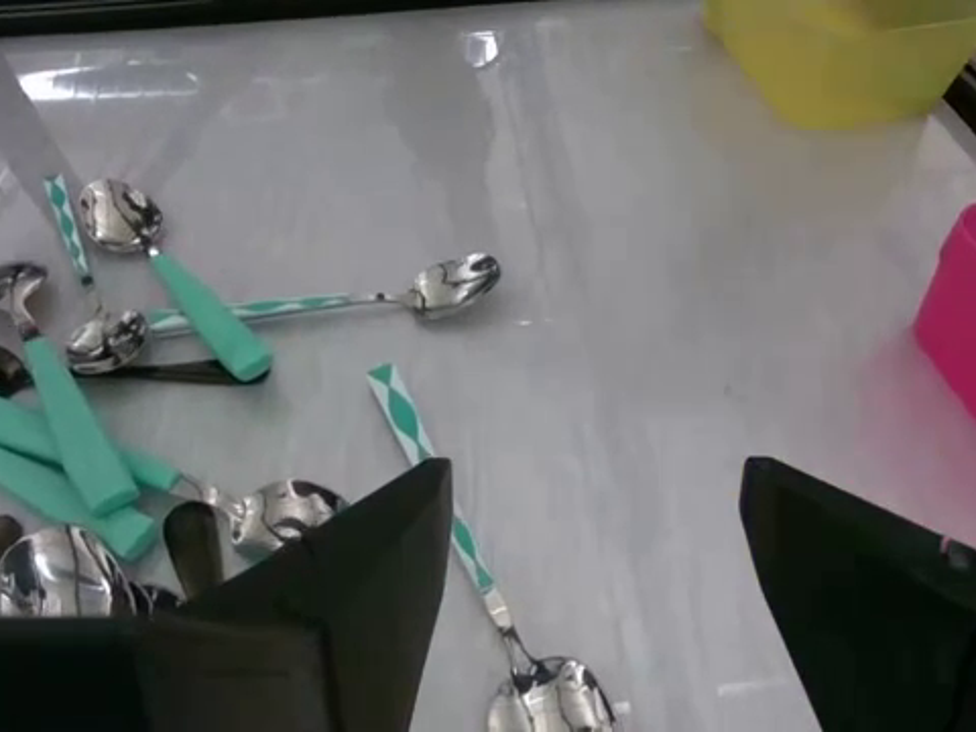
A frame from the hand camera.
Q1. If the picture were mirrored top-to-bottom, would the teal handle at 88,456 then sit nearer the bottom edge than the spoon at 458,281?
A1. no

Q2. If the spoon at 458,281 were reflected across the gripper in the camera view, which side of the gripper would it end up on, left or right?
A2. right

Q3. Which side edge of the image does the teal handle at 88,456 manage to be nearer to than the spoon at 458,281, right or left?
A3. left

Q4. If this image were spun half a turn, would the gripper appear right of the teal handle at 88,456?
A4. no

